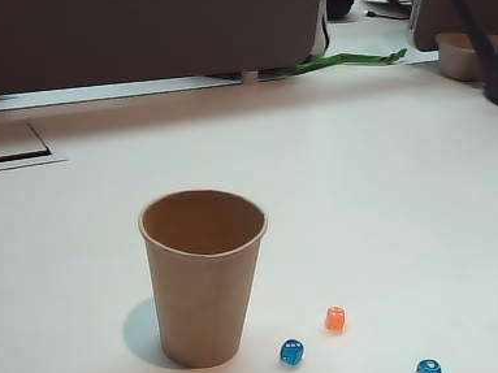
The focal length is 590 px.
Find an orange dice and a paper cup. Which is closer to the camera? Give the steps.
Orange dice: at (333, 319), depth ~ 41.0 cm
Paper cup: at (202, 274), depth ~ 31.6 cm
Compare the depths: 31.6 < 41.0
Answer: paper cup
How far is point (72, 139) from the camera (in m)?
0.64
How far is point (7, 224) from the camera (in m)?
0.49
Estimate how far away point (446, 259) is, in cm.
50.2
